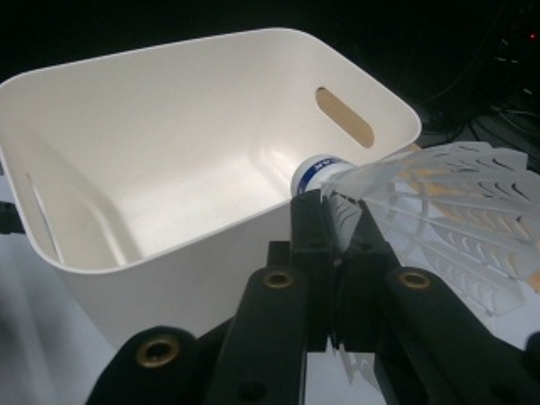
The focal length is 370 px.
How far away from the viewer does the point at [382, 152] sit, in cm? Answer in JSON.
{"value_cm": 31.0}
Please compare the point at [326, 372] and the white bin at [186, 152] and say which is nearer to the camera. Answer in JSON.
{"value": "point at [326, 372]"}
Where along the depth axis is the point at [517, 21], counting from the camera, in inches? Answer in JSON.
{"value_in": 59.0}
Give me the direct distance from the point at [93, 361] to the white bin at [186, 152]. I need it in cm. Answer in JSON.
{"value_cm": 20.3}
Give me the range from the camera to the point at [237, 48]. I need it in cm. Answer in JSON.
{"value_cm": 33.3}
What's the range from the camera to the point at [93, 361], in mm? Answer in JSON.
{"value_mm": 278}
